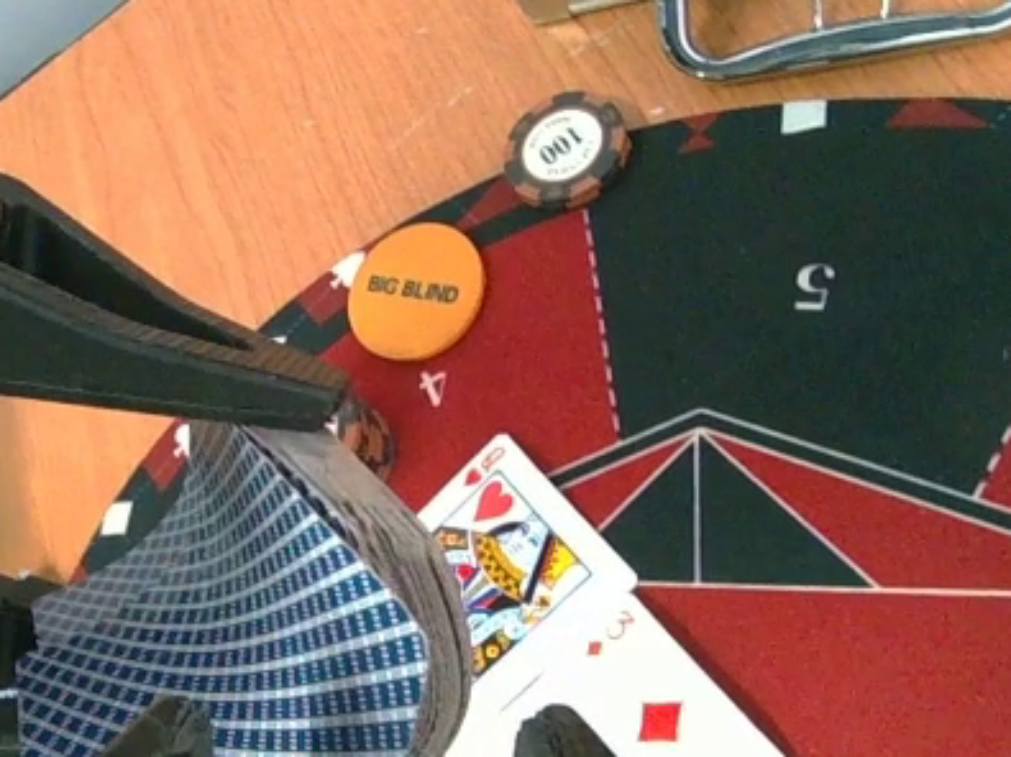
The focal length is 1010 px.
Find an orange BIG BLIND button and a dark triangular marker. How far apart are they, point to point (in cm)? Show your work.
Orange BIG BLIND button: pixel (418, 287), depth ≈ 33.2 cm
Dark triangular marker: pixel (753, 543), depth ≈ 25.9 cm
Offset across the image ≈ 11.1 cm
Depth offset = 33.2 - 25.9 = 7.3 cm
Distance = √(offset across the image² + depth offset²) = √(11.1² + 7.3²) = 13.3 cm
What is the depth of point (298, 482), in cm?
12.3
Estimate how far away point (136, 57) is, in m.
0.456
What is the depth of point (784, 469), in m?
0.261
